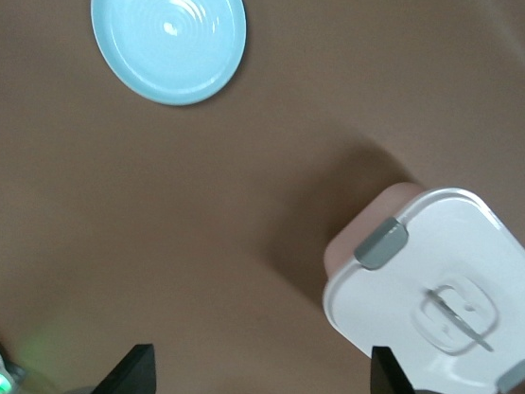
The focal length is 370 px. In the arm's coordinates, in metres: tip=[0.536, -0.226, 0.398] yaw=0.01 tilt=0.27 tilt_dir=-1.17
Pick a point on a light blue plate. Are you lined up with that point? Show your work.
Light blue plate: at (174, 47)
Going straight down, the gripper lands at: (249, 179)
Gap right in the picture ≈ -0.087 m
Gap up in the picture ≈ 0.178 m
Picture right, in the arm's axes = (cos(yaw), sin(yaw)) = (cos(0.01), sin(0.01)) = (1.000, 0.010)
Picture up, in the arm's axes = (-sin(yaw), cos(yaw)) = (-0.010, 1.000)
Move = gap right × picture right + gap up × picture up = -0.087 × (1.000, 0.010) + 0.178 × (-0.010, 1.000) = (-0.089, 0.177) m
New position = tip + move = (0.536, -0.226) + (-0.089, 0.177) = (0.447, -0.049) m
Length of the move = √((-0.089)² + 0.177²) = 0.198 m
Lined up (within 0.02 m)? 0.198 ≥ 0.02, so no
